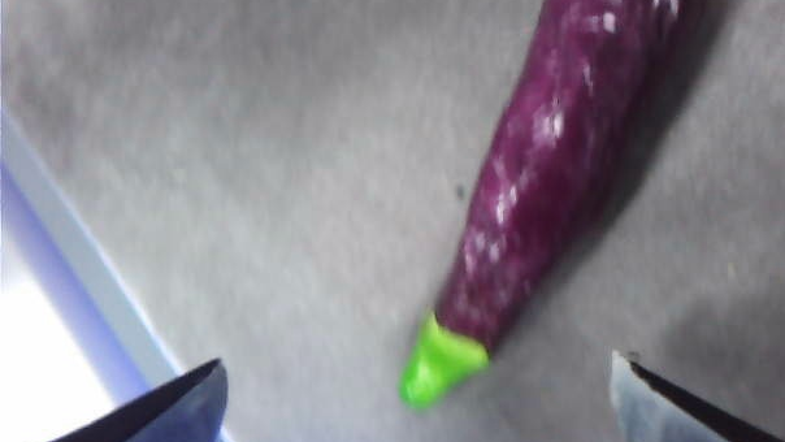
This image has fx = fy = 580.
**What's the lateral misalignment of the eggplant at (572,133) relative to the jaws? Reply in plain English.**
The side offset from the fingertips to the eggplant at (572,133) works out to 1.4 inches right.

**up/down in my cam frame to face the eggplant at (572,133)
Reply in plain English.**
In the wrist camera frame, the gripper points at the eggplant at (572,133) by going up.

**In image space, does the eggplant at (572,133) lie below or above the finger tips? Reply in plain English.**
The eggplant at (572,133) appears above the finger tips in the picture.

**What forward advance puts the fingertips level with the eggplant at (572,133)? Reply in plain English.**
Measured along the approach axis, the fingertips are short of the eggplant at (572,133) by 1.2 inches.

